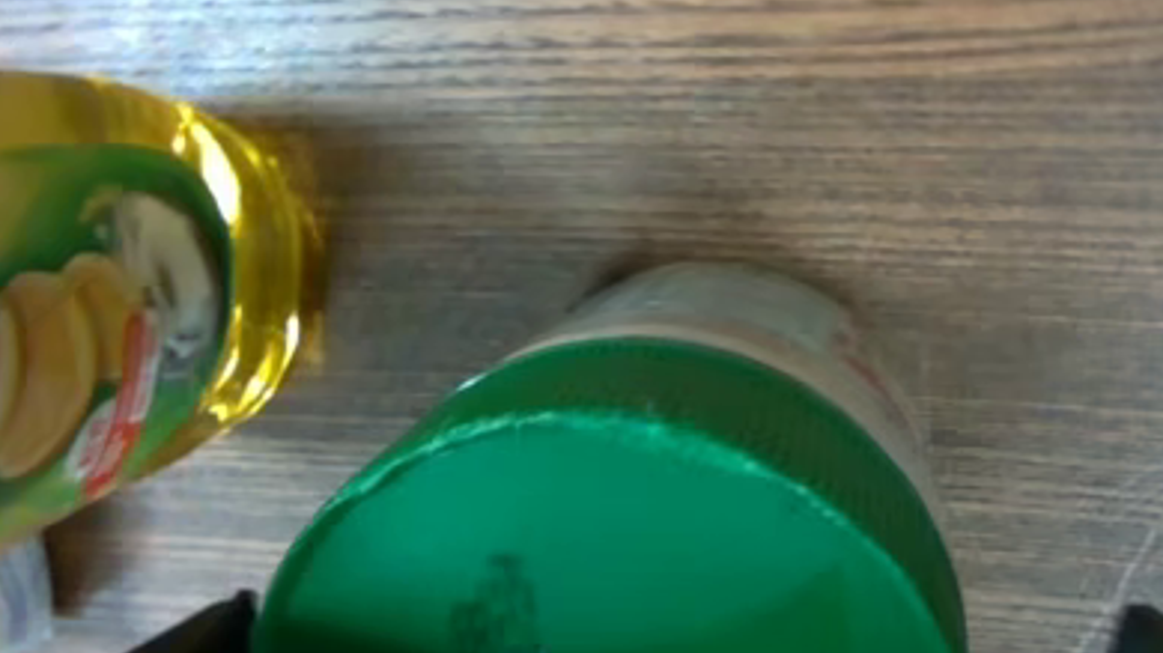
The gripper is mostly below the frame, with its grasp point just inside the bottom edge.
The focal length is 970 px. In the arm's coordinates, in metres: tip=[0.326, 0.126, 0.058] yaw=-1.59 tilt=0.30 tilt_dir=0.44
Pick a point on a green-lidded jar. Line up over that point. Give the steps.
Green-lidded jar: at (612, 627)
Going straight down, the gripper lands at: (683, 650)
Error right in the picture: about -0.003 m
Error up in the picture: about 0.010 m
Picture right, in the arm's axes = (cos(yaw), sin(yaw)) = (cos(-1.59), sin(-1.59)) = (-0.019, -1.000)
Picture up, in the arm's axes = (-sin(yaw), cos(yaw)) = (1.000, -0.019)
Move = error right * picture right + error up * picture up = -0.003 * (-0.019, -1.000) + 0.010 * (1.000, -0.019) = (0.010, 0.003) m
New position = tip + move = (0.326, 0.126) + (0.010, 0.003) = (0.336, 0.129) m
Length of the move = sqrt(0.010^2 + 0.003^2) = 0.010 m
Lined up to begin with (within 0.02 m)? 0.010 < 0.02, so yes
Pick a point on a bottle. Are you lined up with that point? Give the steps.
Bottle: at (28, 240)
Going straight down, the gripper lands at: (683, 650)
Error right in the picture: about -0.080 m
Error up in the picture: about 0.037 m
Picture right, in the arm's axes = (cos(yaw), sin(yaw)) = (cos(-1.59), sin(-1.59)) = (-0.019, -1.000)
Picture up, in the arm's axes = (-sin(yaw), cos(yaw)) = (1.000, -0.019)
Move = error right * picture right + error up * picture up = -0.080 * (-0.019, -1.000) + 0.037 * (1.000, -0.019) = (0.039, 0.079) m
New position = tip + move = (0.326, 0.126) + (0.039, 0.079) = (0.365, 0.205) m
Length of the move = sqrt(0.039^2 + 0.079^2) = 0.088 m
Lined up (within 0.02 m)? 0.088 >= 0.02, so no
